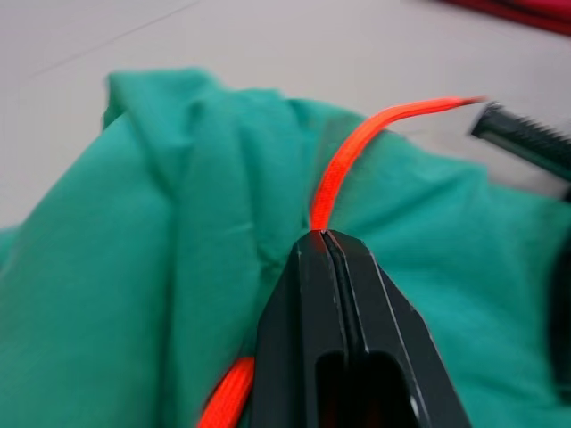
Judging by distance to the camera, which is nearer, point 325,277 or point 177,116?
point 325,277

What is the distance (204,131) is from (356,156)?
1.83 inches

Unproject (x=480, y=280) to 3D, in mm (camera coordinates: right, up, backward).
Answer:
(56, -19, -100)

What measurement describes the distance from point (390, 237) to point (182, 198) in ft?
0.196

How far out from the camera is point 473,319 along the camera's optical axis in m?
0.094

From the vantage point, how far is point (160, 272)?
0.081m

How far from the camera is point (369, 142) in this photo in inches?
4.62

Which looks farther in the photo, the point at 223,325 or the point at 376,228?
the point at 376,228

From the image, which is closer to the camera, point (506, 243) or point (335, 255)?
point (335, 255)

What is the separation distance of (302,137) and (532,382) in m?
0.091

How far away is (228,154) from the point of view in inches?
3.53

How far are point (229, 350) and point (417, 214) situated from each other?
70 mm

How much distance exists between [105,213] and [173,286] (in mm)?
25

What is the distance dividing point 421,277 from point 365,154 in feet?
0.139

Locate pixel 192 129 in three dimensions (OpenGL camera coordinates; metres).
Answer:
(-0.026, 0.023, -0.098)

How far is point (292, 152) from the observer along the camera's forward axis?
10.0 centimetres

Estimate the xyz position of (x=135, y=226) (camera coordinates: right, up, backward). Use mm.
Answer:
(-35, -3, -83)

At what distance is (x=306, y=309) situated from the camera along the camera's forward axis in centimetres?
6.1

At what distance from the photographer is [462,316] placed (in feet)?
0.306

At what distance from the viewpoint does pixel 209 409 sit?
0.064 m

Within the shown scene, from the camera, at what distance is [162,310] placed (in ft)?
0.254
